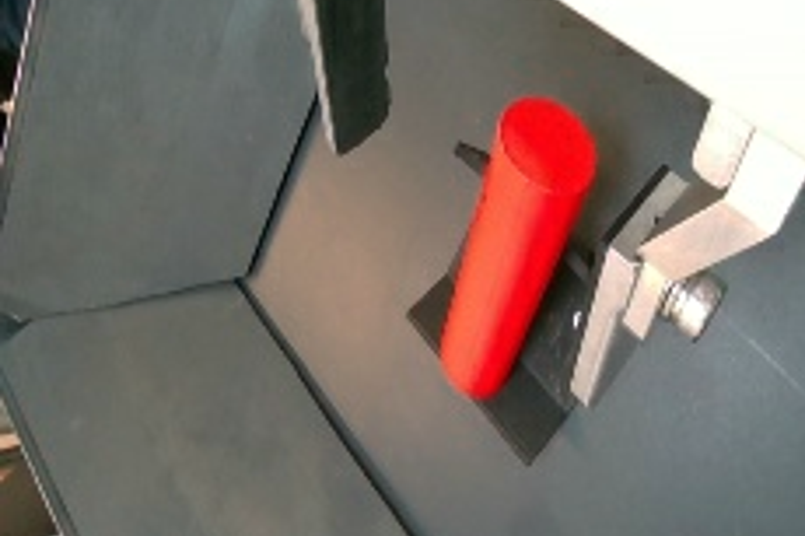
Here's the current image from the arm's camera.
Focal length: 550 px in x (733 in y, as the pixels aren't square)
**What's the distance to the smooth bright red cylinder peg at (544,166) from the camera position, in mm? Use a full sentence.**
The smooth bright red cylinder peg at (544,166) has a depth from the camera of 255 millimeters.

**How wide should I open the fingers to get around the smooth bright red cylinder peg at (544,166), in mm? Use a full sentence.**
The smooth bright red cylinder peg at (544,166) measures 48 millimeters across.

